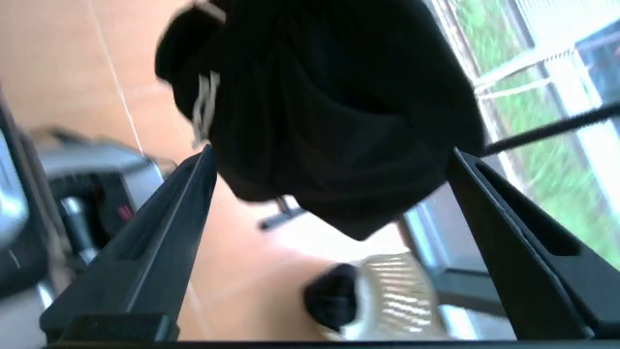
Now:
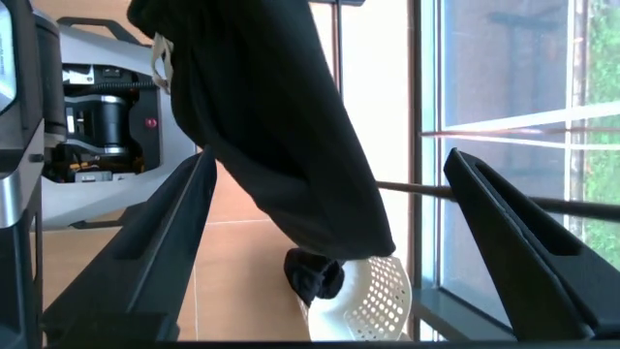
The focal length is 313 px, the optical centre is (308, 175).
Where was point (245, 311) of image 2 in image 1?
out of view
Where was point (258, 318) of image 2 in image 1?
out of view
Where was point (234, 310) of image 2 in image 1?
out of view
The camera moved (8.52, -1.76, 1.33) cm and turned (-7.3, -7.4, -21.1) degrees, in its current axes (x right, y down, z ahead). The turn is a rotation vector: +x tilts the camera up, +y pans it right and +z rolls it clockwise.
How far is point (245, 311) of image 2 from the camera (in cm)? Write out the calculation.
Same point in image 1: out of view, so can't triangulate
Depth by eye: about 112.6 cm
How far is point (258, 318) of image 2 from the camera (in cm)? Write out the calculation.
Same point in image 1: out of view, so can't triangulate
Depth by eye: about 114.0 cm
